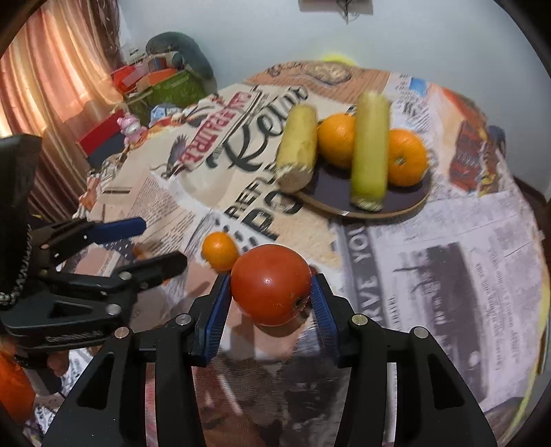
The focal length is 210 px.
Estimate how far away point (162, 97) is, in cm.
106.5
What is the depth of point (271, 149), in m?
0.278
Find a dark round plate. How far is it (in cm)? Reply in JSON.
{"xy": [328, 189], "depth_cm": 21.5}
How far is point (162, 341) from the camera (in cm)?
6.3
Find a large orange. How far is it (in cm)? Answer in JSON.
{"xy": [408, 162], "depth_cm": 17.1}
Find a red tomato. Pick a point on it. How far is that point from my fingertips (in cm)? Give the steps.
Where the fingertips would meet: at (270, 286), depth ≈ 12.9 cm
Red tomato: at (270, 276), depth ≈ 10.6 cm
Forward = object depth − fingertip depth = 10.6 − 12.9 = -2.3 cm
Right of the fingertips ≈ 0.0 cm
Down from the fingertips ≈ -1.2 cm
Straight-line distance = √(forward² + right² + down²) = √((-2.3)² + 0.0² + (-1.2)²) = 2.6 cm
